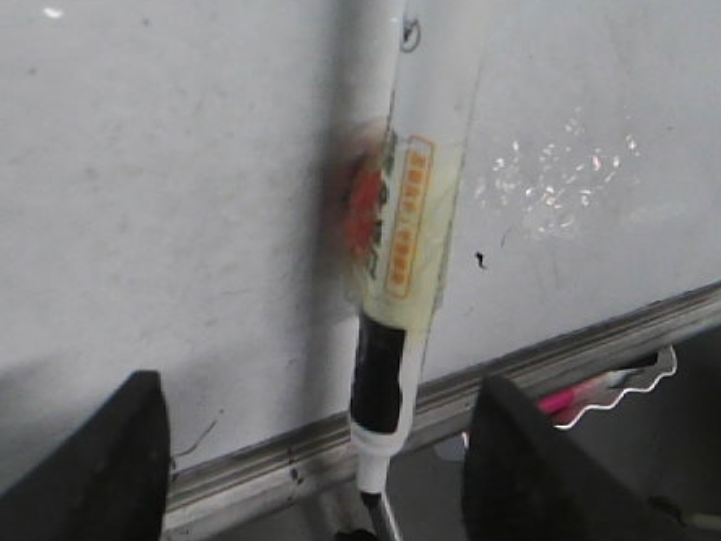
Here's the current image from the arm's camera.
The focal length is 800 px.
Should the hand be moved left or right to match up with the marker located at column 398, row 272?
Right, as far as I can tell.

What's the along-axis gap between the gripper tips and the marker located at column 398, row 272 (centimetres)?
4.4 cm from the fingertips.

